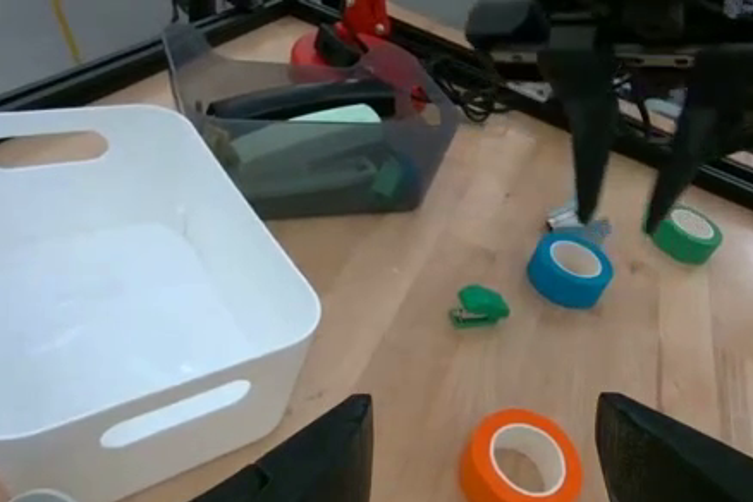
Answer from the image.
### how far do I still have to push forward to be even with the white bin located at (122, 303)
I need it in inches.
Roughly 8.2 in.

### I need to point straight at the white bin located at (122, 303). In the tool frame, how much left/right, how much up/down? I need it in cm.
Left: 19.0 cm, down: 4.8 cm.

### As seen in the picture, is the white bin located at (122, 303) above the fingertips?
Yes.

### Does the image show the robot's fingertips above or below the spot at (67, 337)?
Below.

